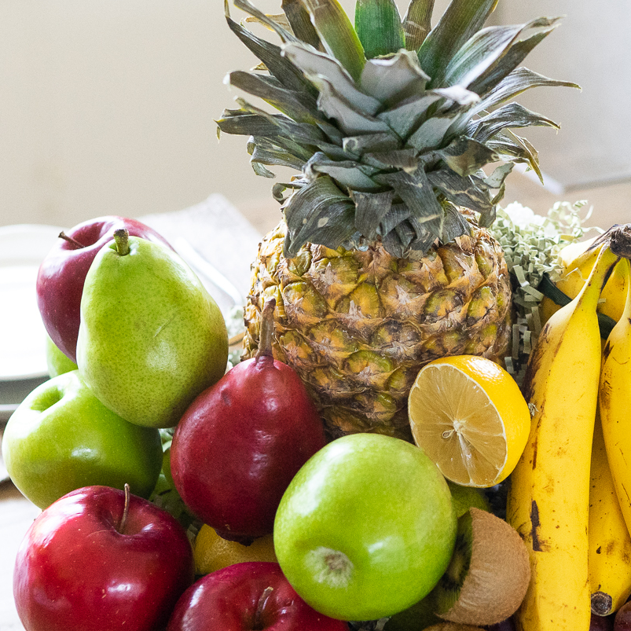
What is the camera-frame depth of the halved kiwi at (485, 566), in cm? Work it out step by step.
Edges: (490, 512), (450, 621)
Real size across the line of sight ≈ 6.3 cm
Apparent size = sqrt((490 - 450)^2 + (621 - 512)^2) = 116 px
Focal length ≈ 1330 px
Depth = focal length * real size / apparent size = 1330 * 6.3 / 116 = 72.2 cm
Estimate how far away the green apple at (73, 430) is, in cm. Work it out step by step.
Edges: (2, 439), (160, 439)
Real size across the line of sight ≈ 9.8 cm
Apparent size = 160 - 2 = 158 px
Depth = focal length * real size / apparent size = 1330 * 9.8 / 158 = 82.5 cm
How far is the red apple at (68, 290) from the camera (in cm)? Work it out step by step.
Edges: (144, 224), (50, 339)
Real size across the line of sight ≈ 10.1 cm
Apparent size = sqrt((144 - 50)^2 + (339 - 224)^2) = 149 px
Depth = focal length * real size / apparent size = 1330 * 10.1 / 149 = 90.2 cm
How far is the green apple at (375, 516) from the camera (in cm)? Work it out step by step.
Edges: (364, 433), (364, 620)
Real size across the line of sight ≈ 9.7 cm
Apparent size = 620 - 433 = 187 px
Depth = focal length * real size / apparent size = 1330 * 9.7 / 187 = 69.0 cm
